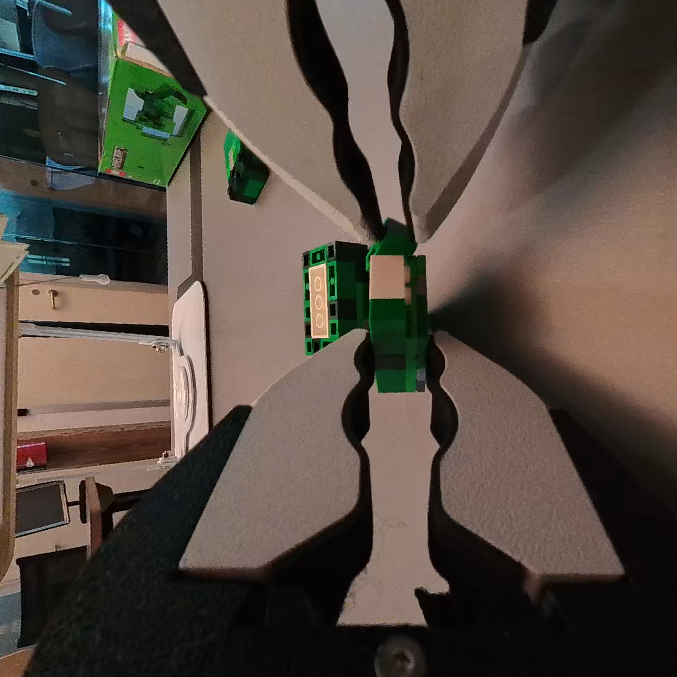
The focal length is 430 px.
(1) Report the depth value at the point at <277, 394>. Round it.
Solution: Approx. 10cm.
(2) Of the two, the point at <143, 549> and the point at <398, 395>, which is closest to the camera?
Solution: The point at <143, 549>.
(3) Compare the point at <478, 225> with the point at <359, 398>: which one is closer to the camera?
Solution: The point at <359, 398>.
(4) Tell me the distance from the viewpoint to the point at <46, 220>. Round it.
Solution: Approx. 372cm.
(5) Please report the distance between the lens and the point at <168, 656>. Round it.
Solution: Approx. 5cm.
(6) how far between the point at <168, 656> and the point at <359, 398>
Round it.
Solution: Approx. 6cm.
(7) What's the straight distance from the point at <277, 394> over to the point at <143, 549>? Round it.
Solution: Approx. 4cm.
